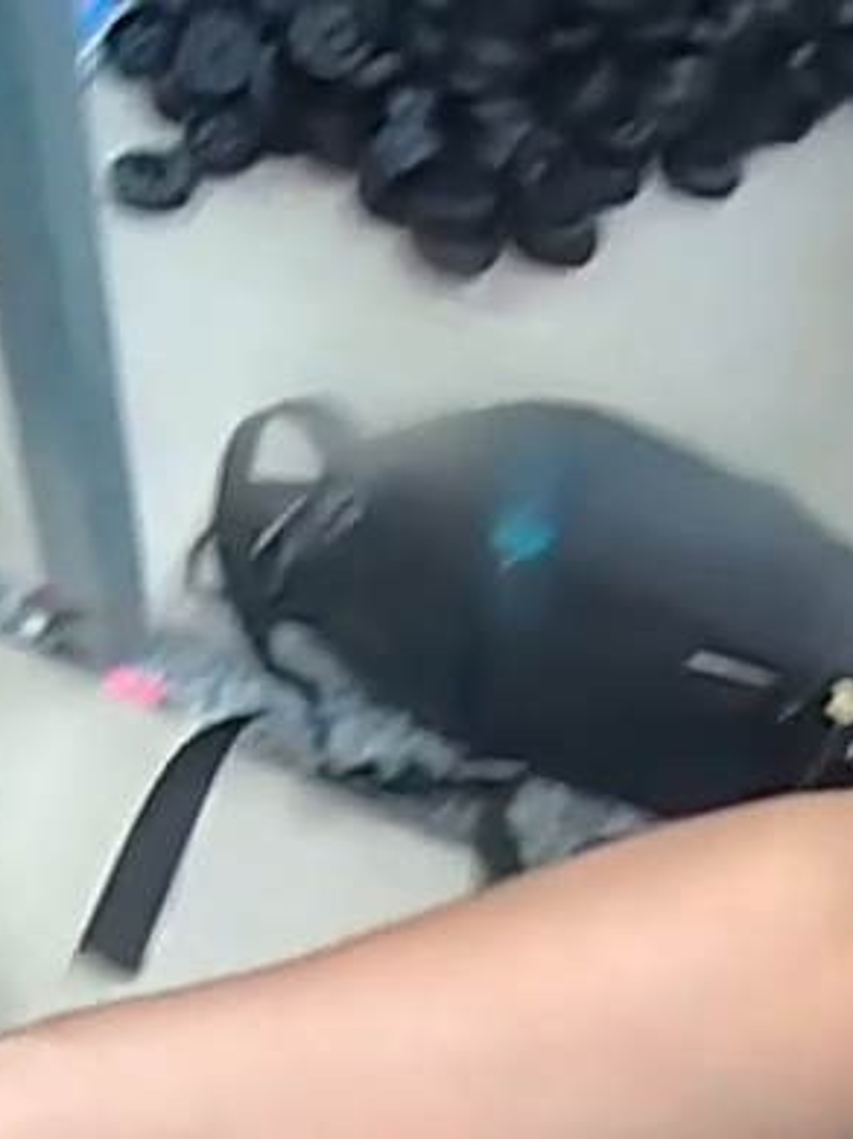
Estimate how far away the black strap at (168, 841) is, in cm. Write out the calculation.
Edges: (227, 716), (110, 970)
True span ≈ 10.7 cm
Span in pixels = √((227 - 110)² + (970 - 716)²) = 280 px
Focal length ≈ 1710 px
Depth = focal length · true span / span in pixels = 1710 · 10.7 / 280 = 65.3 cm
